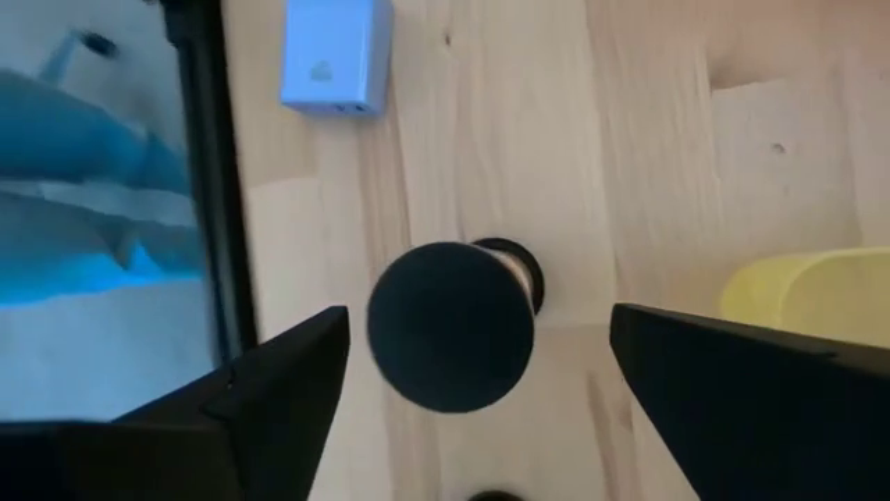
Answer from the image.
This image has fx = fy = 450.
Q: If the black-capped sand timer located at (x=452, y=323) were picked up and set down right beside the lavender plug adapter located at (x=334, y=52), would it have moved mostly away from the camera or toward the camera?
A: away from the camera
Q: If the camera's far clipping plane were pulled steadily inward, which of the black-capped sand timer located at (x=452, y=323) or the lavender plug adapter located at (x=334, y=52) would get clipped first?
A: the lavender plug adapter
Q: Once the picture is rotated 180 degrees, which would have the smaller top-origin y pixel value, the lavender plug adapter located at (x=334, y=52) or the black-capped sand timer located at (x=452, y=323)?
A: the black-capped sand timer
